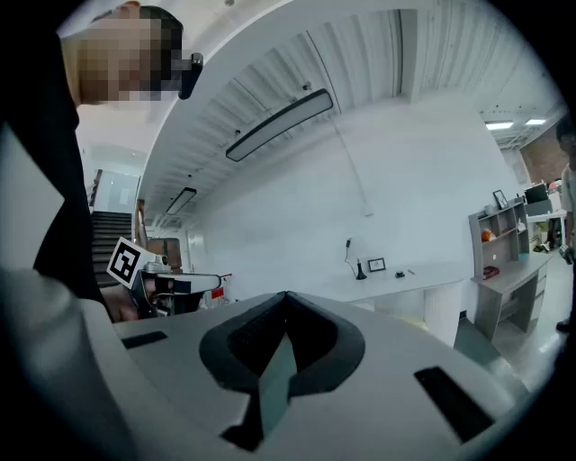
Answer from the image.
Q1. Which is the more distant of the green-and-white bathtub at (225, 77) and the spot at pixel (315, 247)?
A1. no green-and-white bathtub in view

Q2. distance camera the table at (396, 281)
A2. 0.79 meters

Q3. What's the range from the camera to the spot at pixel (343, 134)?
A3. 1.33 meters

